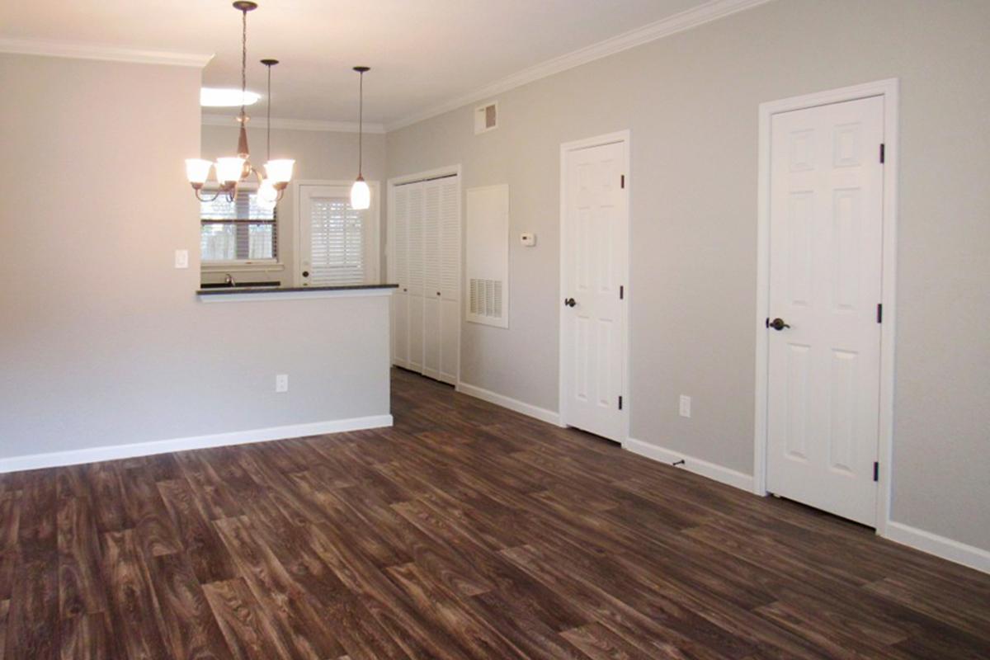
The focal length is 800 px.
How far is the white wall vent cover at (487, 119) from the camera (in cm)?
653.5
